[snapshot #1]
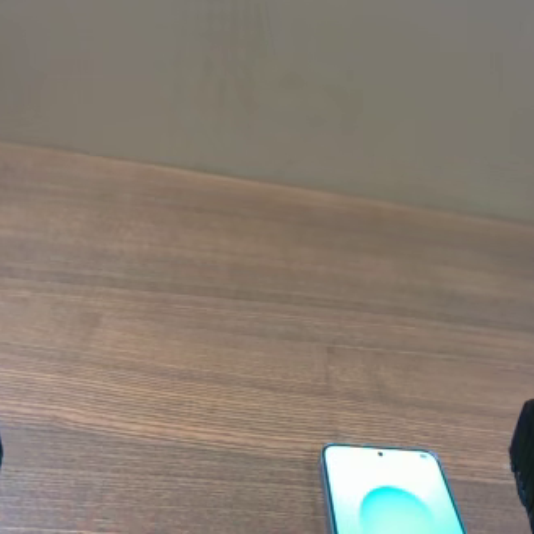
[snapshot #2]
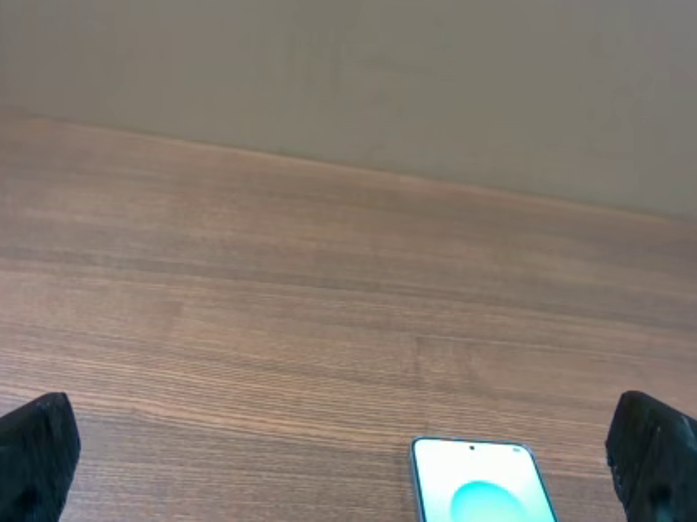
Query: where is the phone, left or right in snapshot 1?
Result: Right
